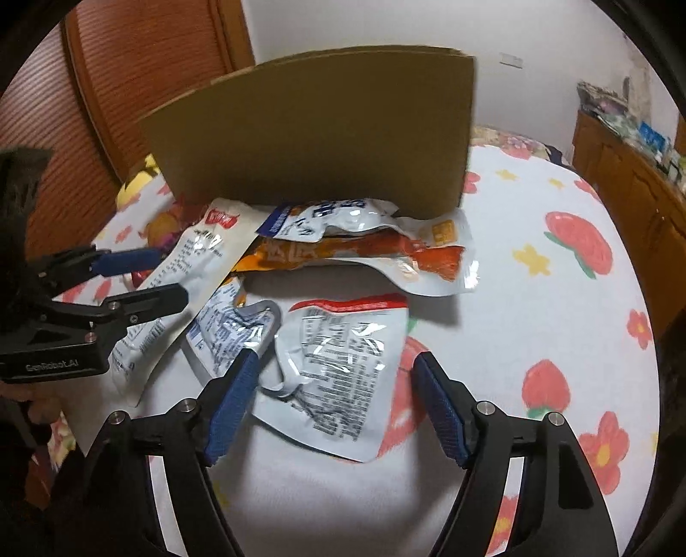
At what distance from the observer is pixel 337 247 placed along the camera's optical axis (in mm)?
153

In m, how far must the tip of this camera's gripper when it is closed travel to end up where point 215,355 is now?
0.066

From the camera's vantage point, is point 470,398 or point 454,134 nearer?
point 470,398

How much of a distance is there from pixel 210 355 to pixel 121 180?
908 mm

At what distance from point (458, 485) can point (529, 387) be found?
0.205 feet

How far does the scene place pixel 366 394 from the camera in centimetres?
11.2

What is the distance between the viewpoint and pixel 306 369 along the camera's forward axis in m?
0.120

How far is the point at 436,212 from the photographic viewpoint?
17.6cm

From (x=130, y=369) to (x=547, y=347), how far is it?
26.2 centimetres

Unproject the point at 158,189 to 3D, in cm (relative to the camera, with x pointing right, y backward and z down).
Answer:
(-28.5, -33.4, -15.3)

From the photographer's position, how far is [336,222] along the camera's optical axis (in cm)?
15.0

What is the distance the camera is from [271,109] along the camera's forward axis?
14.4 centimetres

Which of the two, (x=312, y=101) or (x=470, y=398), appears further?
(x=312, y=101)

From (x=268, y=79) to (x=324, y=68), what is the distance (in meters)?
0.039

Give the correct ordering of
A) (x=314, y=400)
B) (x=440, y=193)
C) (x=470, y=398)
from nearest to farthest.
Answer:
(x=470, y=398) → (x=314, y=400) → (x=440, y=193)

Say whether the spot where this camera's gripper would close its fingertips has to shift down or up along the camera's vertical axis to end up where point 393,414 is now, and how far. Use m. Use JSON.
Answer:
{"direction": "down", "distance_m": 0.025}

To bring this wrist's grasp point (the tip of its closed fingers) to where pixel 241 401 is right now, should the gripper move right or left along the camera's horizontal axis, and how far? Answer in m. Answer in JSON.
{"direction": "left", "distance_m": 0.038}

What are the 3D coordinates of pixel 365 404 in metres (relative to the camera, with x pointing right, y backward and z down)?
(0.014, -0.111, 0.054)

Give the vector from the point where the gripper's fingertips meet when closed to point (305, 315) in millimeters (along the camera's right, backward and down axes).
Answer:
(-17, -7, -20)

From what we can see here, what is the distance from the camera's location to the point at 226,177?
0.213 m

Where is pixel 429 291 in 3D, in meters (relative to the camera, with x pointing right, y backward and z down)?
(0.048, -0.131, 0.004)

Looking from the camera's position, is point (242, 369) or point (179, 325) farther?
point (179, 325)

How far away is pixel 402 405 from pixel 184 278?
15.1 centimetres

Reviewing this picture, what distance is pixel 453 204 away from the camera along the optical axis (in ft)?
0.537

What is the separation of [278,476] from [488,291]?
156mm

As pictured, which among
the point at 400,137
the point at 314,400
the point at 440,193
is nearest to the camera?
the point at 314,400

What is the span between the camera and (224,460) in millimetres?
105
